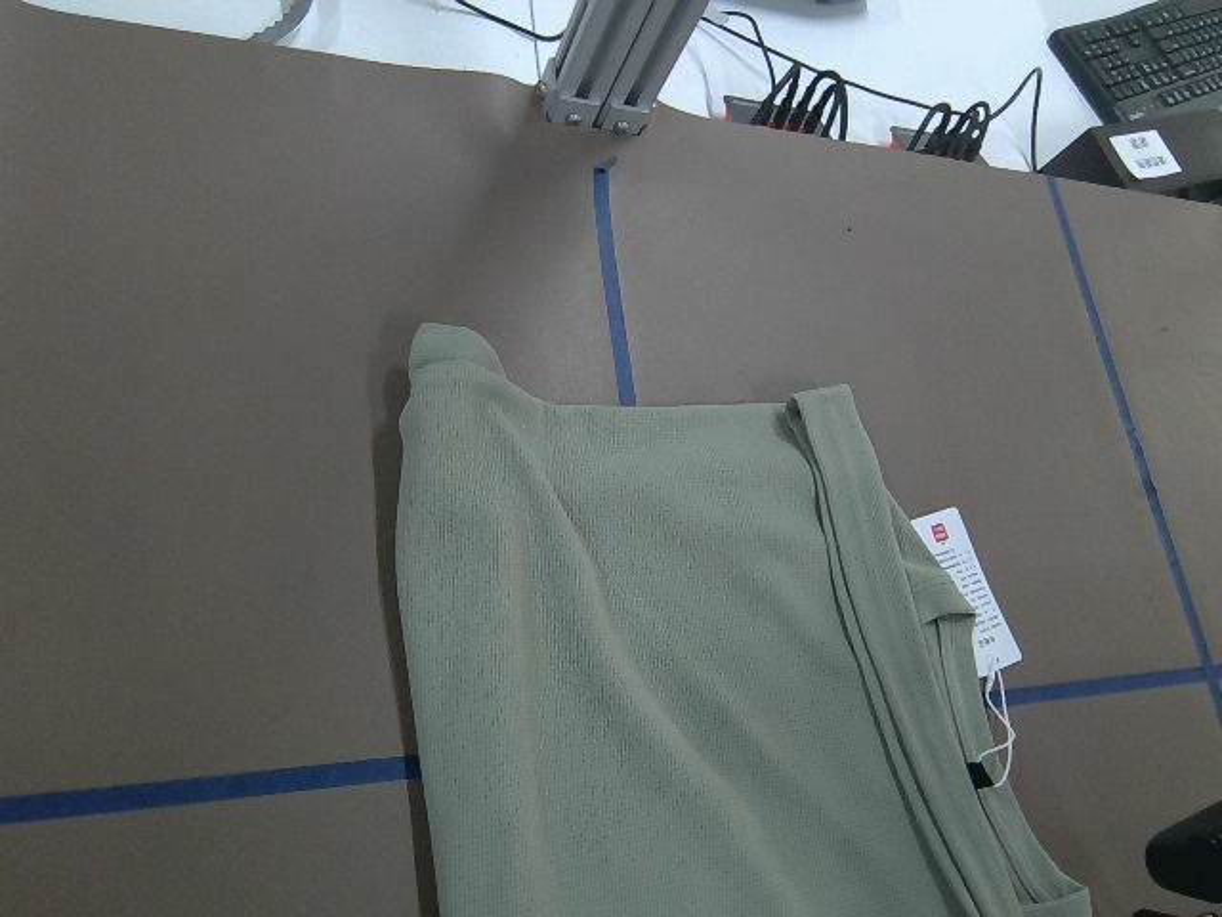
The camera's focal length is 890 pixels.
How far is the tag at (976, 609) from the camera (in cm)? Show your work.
True span: about 10.0 cm
Edge pixels: (935, 513), (1001, 667)
Apparent span = sqrt((1001 - 935)^2 + (667 - 513)^2) = 168 px
Distance from the camera = focal length * true span / apparent span = 890 * 10.0 / 168 = 53.0 cm
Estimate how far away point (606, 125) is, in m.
0.562
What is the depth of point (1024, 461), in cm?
60.2
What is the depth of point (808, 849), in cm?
44.7
